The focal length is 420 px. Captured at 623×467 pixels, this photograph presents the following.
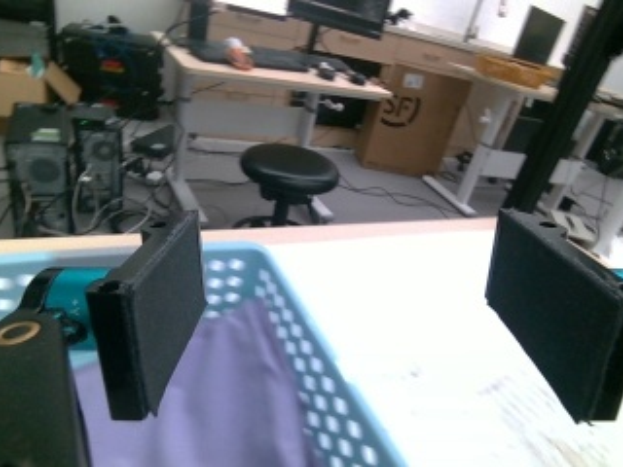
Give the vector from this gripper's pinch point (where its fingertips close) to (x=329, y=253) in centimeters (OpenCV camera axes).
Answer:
(1.3, 1.7, 39.1)

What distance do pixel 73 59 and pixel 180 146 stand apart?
116.7 centimetres

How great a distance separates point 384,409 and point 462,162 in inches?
118.40

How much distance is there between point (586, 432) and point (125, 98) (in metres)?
2.765

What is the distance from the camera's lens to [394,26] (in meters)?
2.728

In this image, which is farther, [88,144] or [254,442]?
[88,144]

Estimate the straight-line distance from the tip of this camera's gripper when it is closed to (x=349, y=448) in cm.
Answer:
15.9

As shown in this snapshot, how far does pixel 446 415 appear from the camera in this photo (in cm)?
33.1

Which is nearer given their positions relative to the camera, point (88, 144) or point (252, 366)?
point (252, 366)

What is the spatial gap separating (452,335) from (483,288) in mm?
120

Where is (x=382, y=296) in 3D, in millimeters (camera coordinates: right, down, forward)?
(76, 67, 452)

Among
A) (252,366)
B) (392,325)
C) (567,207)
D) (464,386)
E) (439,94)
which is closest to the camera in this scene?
(252,366)

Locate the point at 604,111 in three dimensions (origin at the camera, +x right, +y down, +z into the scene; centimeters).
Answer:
(165.3, -68.7, 237.1)

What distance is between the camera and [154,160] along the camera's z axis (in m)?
2.144

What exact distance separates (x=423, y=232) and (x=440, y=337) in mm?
227

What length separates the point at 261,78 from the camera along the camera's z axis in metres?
1.376

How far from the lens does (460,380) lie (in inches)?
14.50

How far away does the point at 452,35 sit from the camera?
10.815 ft

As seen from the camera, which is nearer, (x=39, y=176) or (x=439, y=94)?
(x=39, y=176)

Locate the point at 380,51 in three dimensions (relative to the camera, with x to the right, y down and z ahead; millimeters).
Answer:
(445, -1172, 2713)

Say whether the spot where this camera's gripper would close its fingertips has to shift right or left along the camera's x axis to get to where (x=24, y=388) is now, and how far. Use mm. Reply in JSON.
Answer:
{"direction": "left", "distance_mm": 44}

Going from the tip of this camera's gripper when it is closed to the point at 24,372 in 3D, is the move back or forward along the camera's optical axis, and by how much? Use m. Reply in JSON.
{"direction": "back", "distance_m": 0.060}

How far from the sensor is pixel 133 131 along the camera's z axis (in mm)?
2515

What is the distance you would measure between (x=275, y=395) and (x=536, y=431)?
8.66 inches

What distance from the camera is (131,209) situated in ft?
5.567

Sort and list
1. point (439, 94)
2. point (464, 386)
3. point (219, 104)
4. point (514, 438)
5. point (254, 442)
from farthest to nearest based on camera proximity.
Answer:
point (439, 94)
point (219, 104)
point (464, 386)
point (514, 438)
point (254, 442)

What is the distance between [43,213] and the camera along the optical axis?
1.350 m
